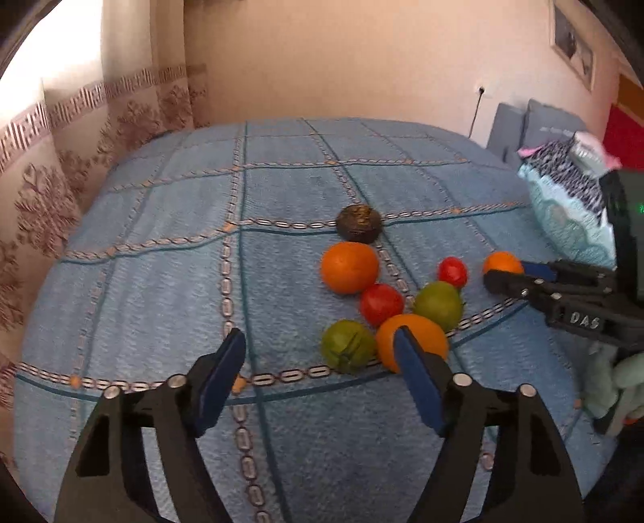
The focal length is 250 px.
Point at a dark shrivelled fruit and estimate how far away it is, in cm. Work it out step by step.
Location: (359, 223)
Edges: (335, 219), (383, 226)
Size in pixels = √((383 − 335)² + (226 − 219)²) = 49 px
Physical size ≈ 4.2 cm
Depth = focal length × physical size ÷ size in pixels = 250 × 4.2 ÷ 49 = 21.4 cm
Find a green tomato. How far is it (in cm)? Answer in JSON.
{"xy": [347, 350], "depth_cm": 11.9}
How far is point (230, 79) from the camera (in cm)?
82.4
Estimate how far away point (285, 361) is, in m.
0.133
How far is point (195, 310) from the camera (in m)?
0.148
